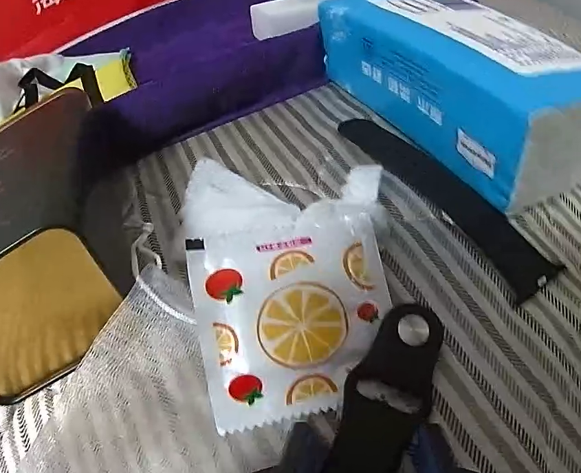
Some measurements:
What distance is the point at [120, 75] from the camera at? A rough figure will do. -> 0.25 meters
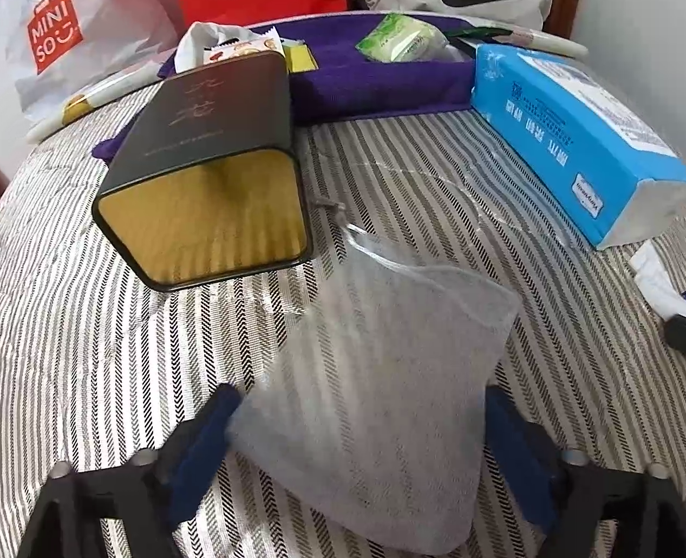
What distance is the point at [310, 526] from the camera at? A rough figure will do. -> 0.09 meters
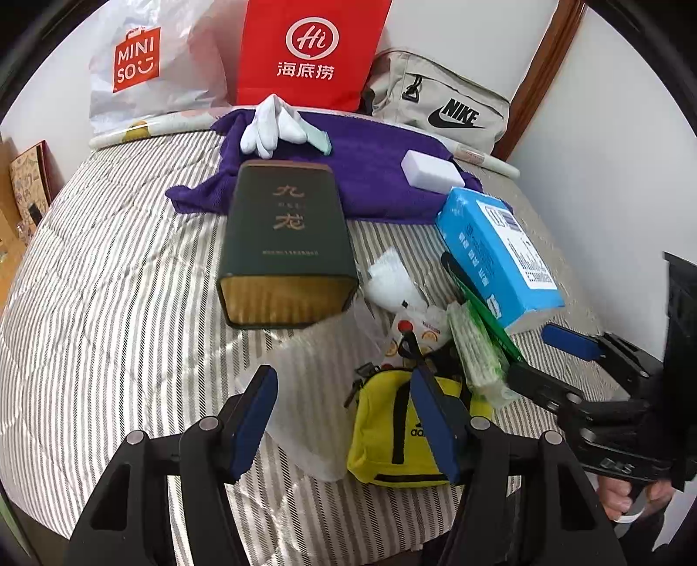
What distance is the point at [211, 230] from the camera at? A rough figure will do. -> 0.22 meters
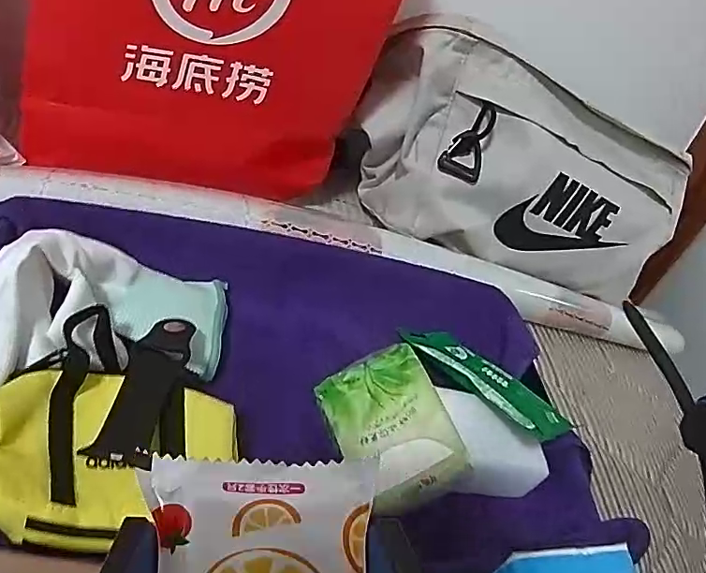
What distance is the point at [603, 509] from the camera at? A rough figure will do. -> 0.35 meters
